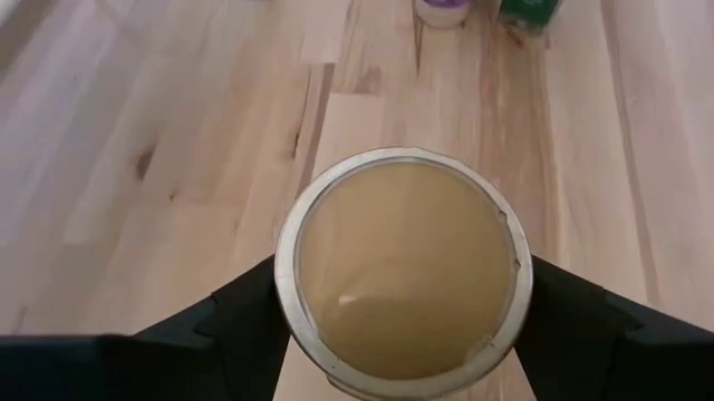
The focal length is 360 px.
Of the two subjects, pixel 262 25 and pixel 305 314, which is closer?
pixel 305 314

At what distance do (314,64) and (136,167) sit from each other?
0.167m

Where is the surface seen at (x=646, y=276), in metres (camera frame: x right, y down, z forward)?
(0.180, 0.046, 0.224)

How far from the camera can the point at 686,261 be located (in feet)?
0.743

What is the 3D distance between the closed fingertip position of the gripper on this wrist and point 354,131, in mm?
188

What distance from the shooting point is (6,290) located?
0.250 m

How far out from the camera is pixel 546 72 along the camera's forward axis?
11.42 inches

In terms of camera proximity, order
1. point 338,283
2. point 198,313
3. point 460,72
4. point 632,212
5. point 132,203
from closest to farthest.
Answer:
point 198,313, point 338,283, point 632,212, point 132,203, point 460,72

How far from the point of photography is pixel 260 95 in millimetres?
302

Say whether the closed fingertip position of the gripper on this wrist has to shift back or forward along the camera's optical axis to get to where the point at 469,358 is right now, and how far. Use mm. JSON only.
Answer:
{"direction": "back", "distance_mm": 37}

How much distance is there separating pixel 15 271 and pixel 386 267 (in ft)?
0.990

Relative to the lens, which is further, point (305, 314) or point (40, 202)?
point (40, 202)

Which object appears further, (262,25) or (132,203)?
(262,25)

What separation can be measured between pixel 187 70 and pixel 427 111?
0.214 metres

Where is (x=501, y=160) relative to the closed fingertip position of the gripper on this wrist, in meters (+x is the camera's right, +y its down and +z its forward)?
(0.093, -0.050, 0.153)

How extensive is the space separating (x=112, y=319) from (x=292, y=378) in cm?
12.9

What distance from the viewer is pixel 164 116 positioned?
0.300 meters

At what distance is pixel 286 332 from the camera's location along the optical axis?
8.9cm

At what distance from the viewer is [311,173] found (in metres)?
0.269

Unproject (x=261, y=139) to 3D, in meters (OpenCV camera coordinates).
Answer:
(-0.077, -0.050, 0.284)

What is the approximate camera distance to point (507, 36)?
0.308 m

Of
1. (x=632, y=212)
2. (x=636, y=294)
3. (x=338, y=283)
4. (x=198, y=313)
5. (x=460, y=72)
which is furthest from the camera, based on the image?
(x=460, y=72)

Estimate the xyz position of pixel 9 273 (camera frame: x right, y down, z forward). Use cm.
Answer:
(-25.0, 5.0, 25.5)

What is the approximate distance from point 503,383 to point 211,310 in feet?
0.650

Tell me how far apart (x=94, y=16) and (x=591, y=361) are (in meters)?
0.474

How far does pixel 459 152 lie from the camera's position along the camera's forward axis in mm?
268

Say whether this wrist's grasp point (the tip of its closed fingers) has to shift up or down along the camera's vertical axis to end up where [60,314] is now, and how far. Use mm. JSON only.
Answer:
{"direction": "down", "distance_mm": 56}
